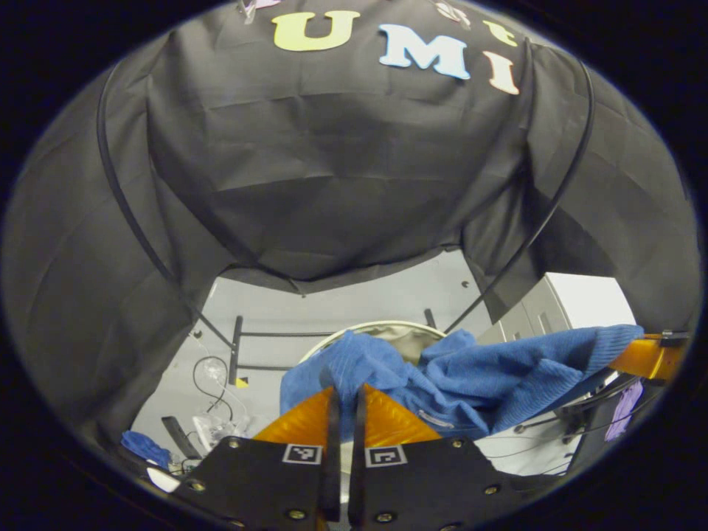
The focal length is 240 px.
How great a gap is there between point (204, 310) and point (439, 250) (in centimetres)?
130.6

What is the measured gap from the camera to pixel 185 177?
0.63 meters

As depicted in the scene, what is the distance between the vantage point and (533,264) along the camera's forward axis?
946 mm

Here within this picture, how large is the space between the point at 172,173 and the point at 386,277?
1119 mm

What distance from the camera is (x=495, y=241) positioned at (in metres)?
1.17

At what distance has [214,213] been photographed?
78.5cm

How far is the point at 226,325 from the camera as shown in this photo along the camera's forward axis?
94.0 centimetres

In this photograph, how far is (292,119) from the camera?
585 millimetres

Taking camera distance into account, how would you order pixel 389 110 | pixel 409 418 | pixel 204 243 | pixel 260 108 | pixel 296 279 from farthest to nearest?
1. pixel 296 279
2. pixel 204 243
3. pixel 389 110
4. pixel 260 108
5. pixel 409 418

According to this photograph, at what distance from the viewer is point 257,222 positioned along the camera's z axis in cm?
85.8

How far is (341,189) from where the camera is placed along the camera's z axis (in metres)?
0.82

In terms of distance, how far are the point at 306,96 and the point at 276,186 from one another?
37.5cm

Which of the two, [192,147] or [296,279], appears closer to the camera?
[192,147]

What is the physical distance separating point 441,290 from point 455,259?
0.30 m

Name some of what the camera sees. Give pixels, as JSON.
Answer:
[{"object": "blue knitted garment", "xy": [462, 380]}, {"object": "laundry hamper", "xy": [381, 326]}, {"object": "small blue cloth", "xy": [145, 446]}]

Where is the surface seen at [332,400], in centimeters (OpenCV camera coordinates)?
(-1.2, 8.6, 11.1)

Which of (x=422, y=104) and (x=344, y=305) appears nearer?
(x=422, y=104)

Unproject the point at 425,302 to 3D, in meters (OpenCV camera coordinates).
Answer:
(0.353, 0.204, 1.114)
